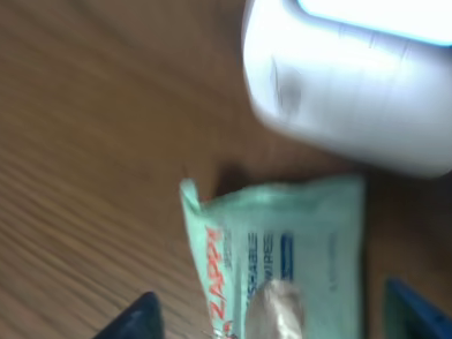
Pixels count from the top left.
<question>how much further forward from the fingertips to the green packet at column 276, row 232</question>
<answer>approximately 67 mm</answer>
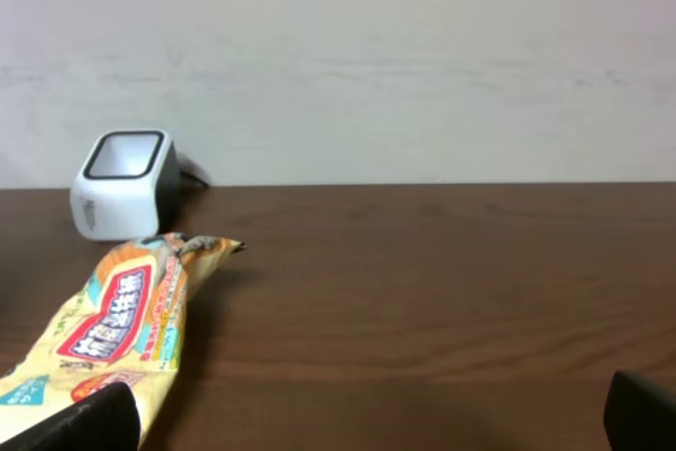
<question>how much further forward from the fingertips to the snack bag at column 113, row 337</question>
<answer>approximately 184 mm</answer>
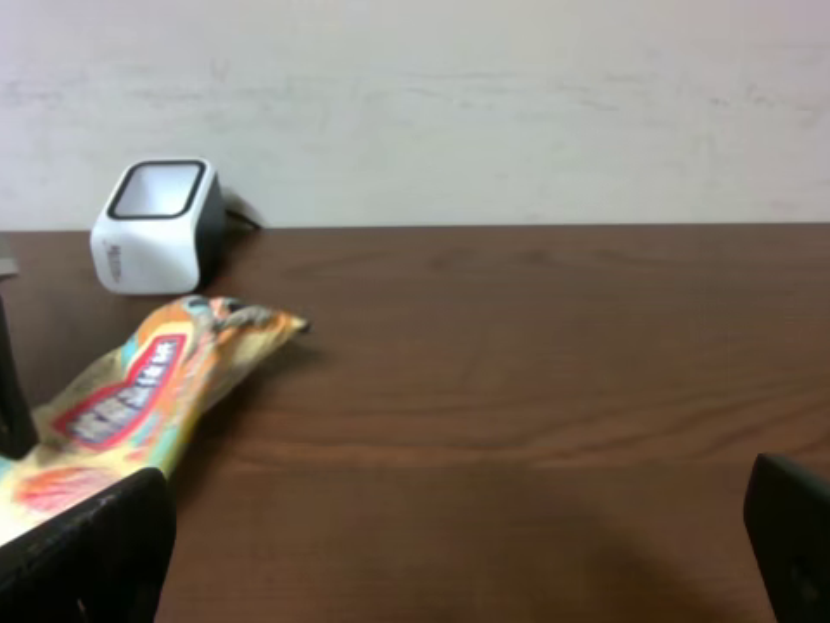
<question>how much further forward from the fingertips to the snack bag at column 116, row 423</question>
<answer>approximately 174 mm</answer>
